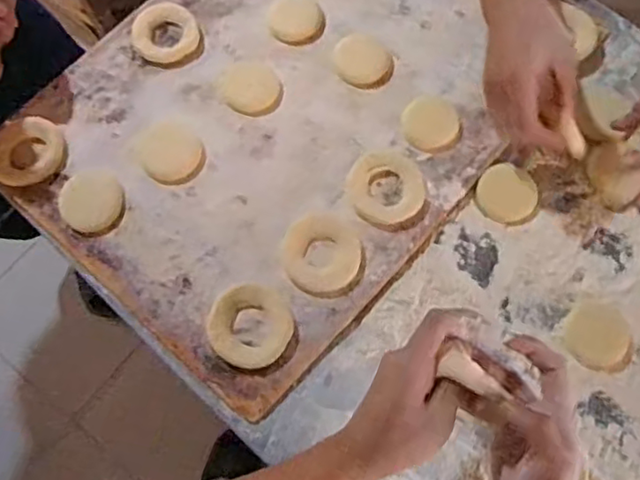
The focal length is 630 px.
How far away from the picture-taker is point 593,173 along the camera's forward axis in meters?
0.672

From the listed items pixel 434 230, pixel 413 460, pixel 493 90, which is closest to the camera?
pixel 413 460

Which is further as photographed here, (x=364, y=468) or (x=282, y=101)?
(x=282, y=101)

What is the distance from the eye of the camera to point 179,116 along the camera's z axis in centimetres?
70.7

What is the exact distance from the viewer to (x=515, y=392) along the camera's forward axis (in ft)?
1.562

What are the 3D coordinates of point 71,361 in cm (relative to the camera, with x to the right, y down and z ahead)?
(-66.3, 32.4, 169.3)

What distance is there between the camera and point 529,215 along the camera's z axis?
65.0 cm

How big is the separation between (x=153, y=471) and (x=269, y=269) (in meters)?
1.231

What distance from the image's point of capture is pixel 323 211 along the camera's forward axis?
65.5 centimetres

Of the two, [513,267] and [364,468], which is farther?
[513,267]

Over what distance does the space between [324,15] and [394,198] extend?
246mm

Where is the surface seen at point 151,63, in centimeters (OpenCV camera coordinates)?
(-19.2, -20.2, 73.0)

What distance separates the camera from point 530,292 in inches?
24.54

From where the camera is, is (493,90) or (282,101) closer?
(493,90)

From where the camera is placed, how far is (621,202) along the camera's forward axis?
2.135 feet

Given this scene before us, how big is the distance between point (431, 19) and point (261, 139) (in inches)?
9.62

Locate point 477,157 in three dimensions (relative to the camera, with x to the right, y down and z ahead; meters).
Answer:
(0.168, -0.088, 0.667)

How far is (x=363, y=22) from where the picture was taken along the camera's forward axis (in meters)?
0.732

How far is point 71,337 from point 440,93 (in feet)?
4.436

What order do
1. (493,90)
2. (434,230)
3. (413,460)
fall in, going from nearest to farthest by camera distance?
1. (413,460)
2. (493,90)
3. (434,230)

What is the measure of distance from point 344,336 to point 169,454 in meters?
1.214

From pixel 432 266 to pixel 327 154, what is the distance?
0.164m

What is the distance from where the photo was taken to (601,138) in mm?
671
